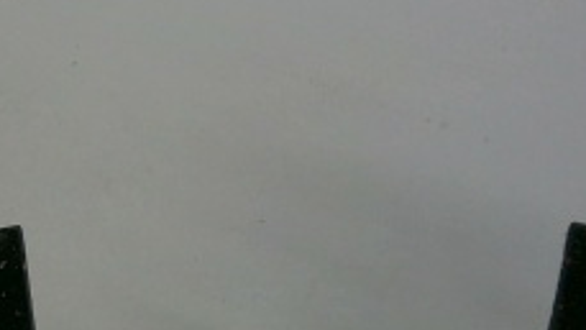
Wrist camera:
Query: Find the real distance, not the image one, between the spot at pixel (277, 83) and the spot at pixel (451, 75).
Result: distance from the spot at pixel (277, 83) to the spot at pixel (451, 75) is roughly 6.5 centimeters
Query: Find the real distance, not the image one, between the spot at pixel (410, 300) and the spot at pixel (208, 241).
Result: distance from the spot at pixel (410, 300) to the spot at pixel (208, 241) is roughly 5.9 centimeters
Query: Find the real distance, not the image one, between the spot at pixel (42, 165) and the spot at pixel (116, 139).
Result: distance from the spot at pixel (42, 165) to the spot at pixel (116, 139) is roughly 2.7 centimeters
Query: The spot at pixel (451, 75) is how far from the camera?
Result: The z-distance from the camera to the spot at pixel (451, 75) is 21.9 centimeters.
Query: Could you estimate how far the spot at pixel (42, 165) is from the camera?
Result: The distance between the lens and the spot at pixel (42, 165) is 18.4 centimeters.
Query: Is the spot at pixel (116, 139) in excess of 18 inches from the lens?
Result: Nope.
